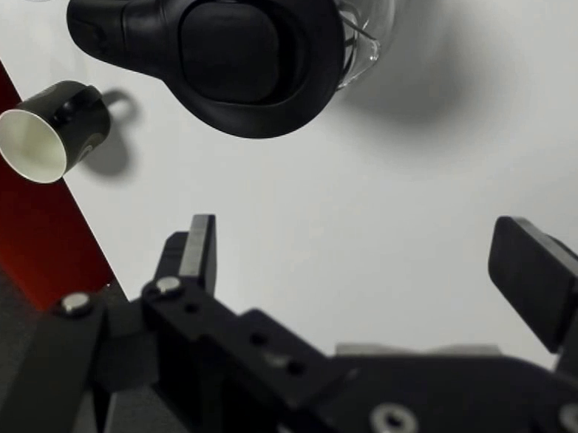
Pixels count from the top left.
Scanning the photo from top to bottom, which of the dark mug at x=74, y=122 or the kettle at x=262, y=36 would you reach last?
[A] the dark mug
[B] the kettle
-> [A] the dark mug
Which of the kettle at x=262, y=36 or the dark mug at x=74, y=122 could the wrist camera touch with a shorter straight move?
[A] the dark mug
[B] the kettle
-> [B] the kettle
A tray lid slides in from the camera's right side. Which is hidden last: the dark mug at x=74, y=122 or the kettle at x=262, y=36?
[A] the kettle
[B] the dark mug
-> [B] the dark mug
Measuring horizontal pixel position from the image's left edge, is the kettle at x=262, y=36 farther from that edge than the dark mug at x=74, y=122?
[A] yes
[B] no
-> [A] yes
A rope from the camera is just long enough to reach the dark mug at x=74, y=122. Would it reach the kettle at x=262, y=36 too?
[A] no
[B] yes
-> [B] yes
